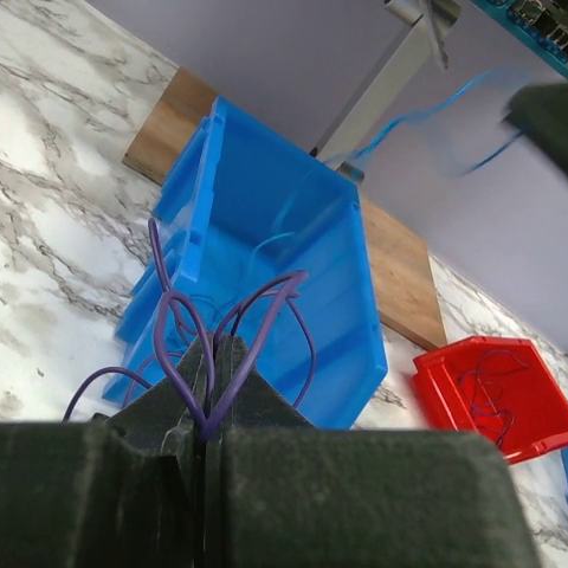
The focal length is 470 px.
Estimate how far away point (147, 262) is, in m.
0.38
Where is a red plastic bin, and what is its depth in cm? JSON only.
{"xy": [491, 387], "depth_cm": 57.5}
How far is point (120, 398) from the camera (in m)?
0.28
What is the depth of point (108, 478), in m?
0.03
